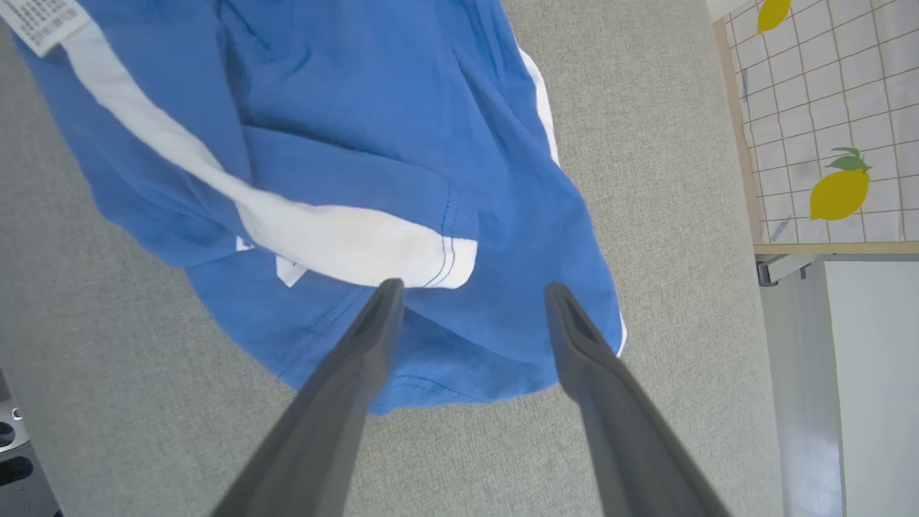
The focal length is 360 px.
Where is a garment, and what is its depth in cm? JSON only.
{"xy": [311, 141], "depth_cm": 13.0}
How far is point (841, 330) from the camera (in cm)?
73.9
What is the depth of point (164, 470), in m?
0.168
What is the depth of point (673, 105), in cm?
24.7
